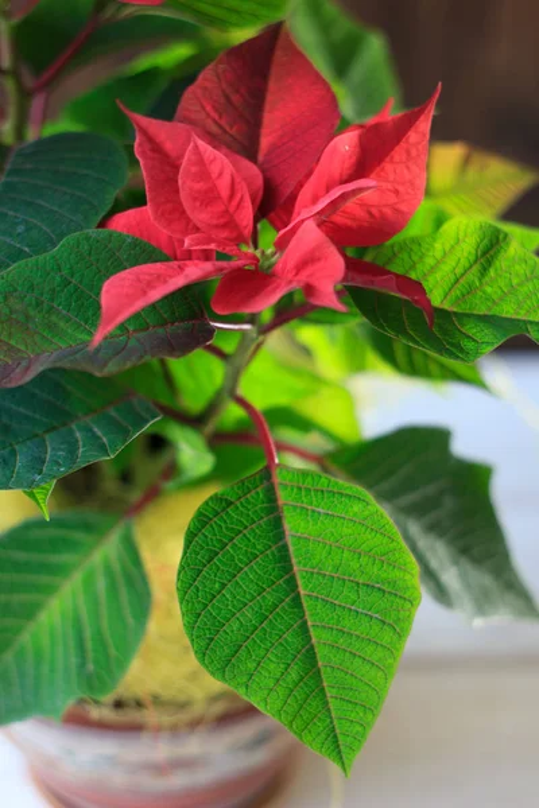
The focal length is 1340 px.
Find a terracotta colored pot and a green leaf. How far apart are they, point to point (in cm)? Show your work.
Terracotta colored pot: pixel (158, 762), depth ≈ 66.5 cm
Green leaf: pixel (299, 601), depth ≈ 46.2 cm
Offset across the image ≈ 12.8 cm
Depth offset = 66.5 - 46.2 = 20.3 cm
Distance = √(offset across the image² + depth offset²) = √(12.8² + 20.3²) = 24.0 cm
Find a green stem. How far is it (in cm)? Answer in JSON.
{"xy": [231, 379], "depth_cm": 52.8}
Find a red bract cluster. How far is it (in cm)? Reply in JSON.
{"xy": [275, 179], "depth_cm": 47.6}
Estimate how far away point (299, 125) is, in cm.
47.3
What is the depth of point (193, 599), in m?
0.46
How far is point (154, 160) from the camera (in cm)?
44.9
